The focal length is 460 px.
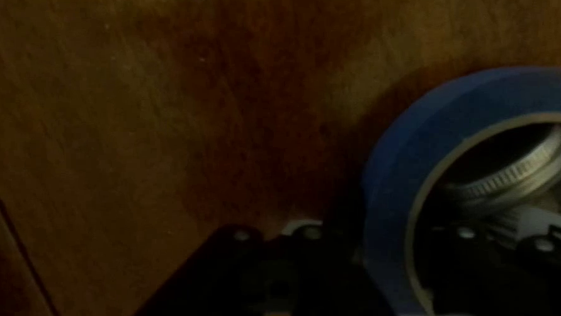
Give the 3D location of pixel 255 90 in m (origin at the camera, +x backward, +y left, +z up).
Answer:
(-0.156, 0.008, 0.023)

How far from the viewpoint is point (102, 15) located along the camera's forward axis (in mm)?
146

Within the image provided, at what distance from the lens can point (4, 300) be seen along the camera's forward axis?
0.17 metres

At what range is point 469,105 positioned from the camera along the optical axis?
0.14 meters

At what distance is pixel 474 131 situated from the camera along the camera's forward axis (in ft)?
0.45

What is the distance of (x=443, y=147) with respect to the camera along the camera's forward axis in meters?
0.14

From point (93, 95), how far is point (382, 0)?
3.91 inches

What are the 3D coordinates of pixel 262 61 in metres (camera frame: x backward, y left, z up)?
(-0.154, 0.006, 0.032)

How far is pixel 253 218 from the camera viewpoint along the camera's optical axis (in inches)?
6.59

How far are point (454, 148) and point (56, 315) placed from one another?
15.1 cm

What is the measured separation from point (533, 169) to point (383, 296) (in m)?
0.08

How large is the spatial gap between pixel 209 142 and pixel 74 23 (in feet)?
0.18

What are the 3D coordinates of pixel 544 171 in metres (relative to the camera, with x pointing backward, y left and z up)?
(-0.141, -0.081, -0.004)

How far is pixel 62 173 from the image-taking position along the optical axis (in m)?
0.16

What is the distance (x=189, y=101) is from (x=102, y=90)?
0.03 m

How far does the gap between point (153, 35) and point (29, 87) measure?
0.04 meters

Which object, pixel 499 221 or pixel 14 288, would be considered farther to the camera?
pixel 14 288

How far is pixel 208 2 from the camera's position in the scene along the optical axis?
0.485 ft

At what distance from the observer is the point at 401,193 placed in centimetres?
14.0
